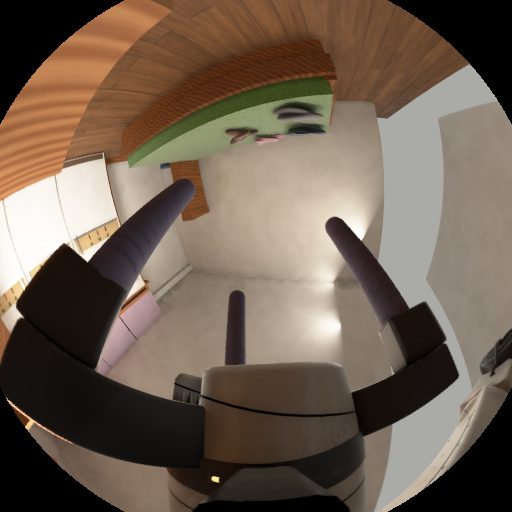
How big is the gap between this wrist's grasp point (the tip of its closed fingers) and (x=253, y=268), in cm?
310.3

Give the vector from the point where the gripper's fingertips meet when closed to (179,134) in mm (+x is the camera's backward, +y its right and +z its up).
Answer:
(-929, -618, 973)

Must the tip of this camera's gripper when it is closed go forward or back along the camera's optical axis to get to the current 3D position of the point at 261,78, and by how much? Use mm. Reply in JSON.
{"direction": "forward", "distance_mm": 518}

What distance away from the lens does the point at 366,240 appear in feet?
7.319

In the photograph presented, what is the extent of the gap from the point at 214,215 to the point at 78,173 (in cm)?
235.9

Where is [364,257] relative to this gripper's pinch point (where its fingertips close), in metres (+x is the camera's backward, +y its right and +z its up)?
(0.057, 0.062, -0.014)

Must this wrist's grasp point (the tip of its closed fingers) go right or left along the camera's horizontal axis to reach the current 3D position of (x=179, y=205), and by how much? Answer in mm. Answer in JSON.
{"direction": "left", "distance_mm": 37}

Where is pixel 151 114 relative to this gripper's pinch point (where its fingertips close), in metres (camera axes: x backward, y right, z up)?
(-0.862, -0.955, 1.283)

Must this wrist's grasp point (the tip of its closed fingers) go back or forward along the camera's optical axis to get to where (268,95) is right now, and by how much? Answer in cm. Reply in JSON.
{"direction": "forward", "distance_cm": 61.5}

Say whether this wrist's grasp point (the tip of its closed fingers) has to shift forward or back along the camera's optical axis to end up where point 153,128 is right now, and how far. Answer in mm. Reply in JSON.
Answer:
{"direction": "forward", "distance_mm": 900}

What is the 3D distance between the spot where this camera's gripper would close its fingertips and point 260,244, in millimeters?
2803

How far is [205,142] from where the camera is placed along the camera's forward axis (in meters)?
1.506

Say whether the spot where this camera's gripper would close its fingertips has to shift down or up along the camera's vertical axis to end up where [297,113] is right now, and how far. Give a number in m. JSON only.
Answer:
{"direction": "up", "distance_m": 0.940}

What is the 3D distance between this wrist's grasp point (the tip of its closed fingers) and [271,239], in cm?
270.2

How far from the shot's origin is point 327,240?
2476 millimetres

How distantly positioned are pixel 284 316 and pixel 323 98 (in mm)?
2418

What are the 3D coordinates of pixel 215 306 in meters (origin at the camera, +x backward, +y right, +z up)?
(-2.714, -0.665, -0.829)

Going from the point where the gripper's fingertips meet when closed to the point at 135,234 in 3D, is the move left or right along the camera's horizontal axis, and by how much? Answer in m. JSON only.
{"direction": "left", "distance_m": 0.038}

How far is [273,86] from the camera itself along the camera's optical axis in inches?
27.98

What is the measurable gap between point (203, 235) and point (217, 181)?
44.34 inches
